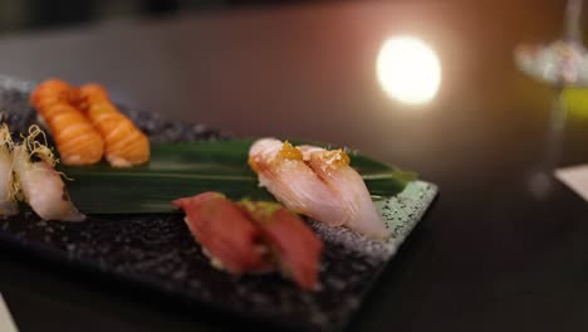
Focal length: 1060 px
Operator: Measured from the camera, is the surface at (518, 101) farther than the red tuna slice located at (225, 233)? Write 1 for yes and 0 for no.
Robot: 1
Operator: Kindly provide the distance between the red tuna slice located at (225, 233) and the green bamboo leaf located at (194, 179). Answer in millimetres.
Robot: 102 mm
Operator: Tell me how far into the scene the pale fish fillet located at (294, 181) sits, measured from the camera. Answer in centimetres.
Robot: 55.4 cm
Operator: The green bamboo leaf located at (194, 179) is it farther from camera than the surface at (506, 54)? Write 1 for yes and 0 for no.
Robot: 0
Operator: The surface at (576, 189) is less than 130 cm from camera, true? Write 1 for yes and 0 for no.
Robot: 1
